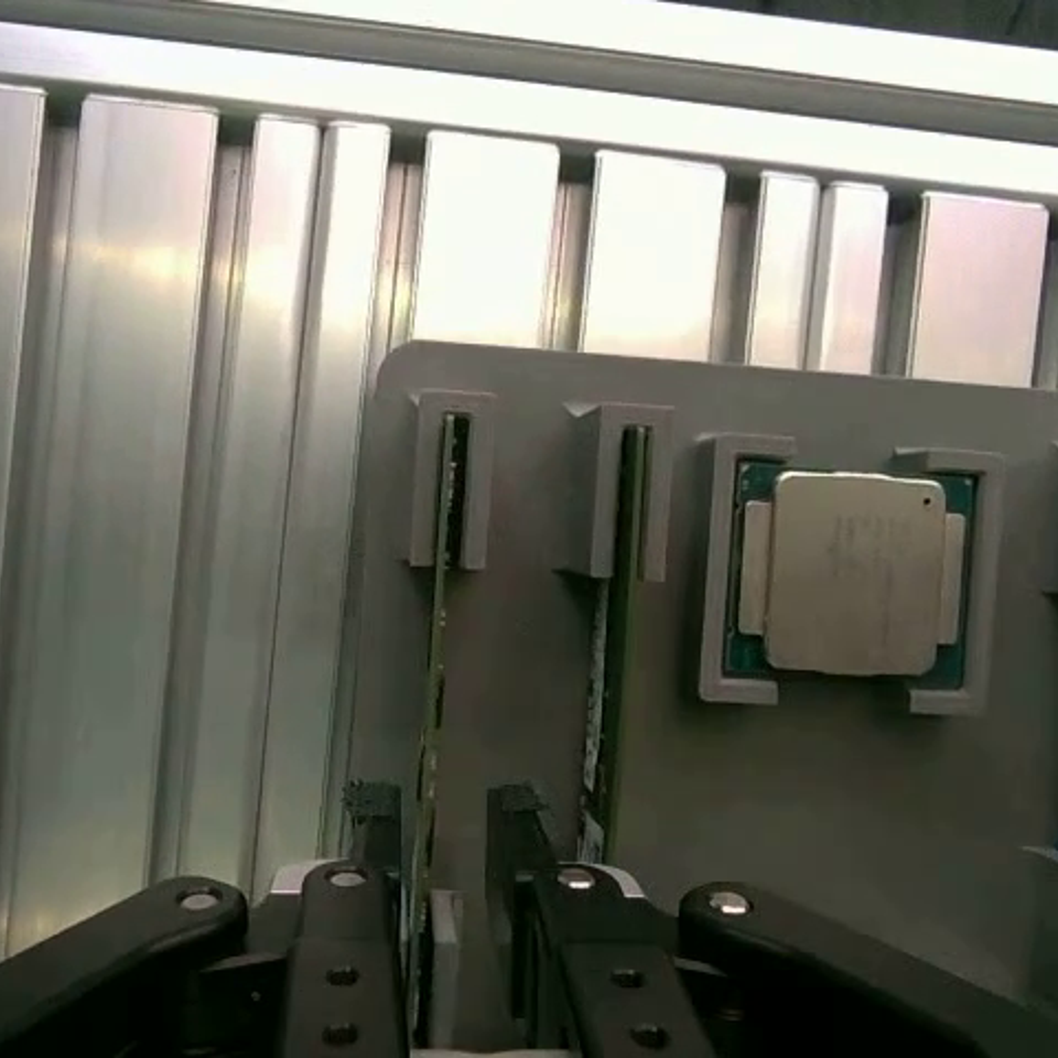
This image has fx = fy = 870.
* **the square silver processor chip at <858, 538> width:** 0.038m
